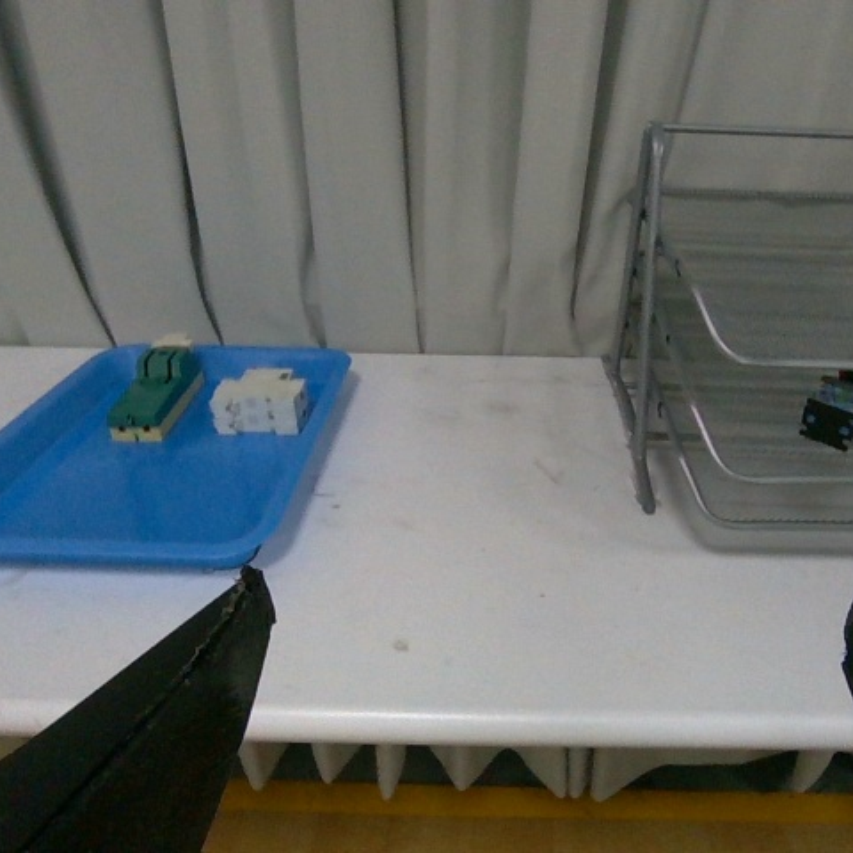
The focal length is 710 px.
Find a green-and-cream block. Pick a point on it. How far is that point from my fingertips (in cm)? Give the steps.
Where the fingertips would meet: at (545, 586), depth ≈ 10.2 cm
Green-and-cream block: at (153, 390), depth ≈ 62.7 cm
Ahead = object depth − fingertip depth = 62.7 − 10.2 = 52.5 cm
Right of the fingertips ≈ -30.1 cm
Down from the fingertips ≈ -6.3 cm
Straight-line distance = √(ahead² + right² + down²) = √(52.5² + (-30.1)² + (-6.3)²) = 60.8 cm
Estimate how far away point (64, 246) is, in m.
0.70
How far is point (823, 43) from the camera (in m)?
0.59
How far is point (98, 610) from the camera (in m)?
0.45
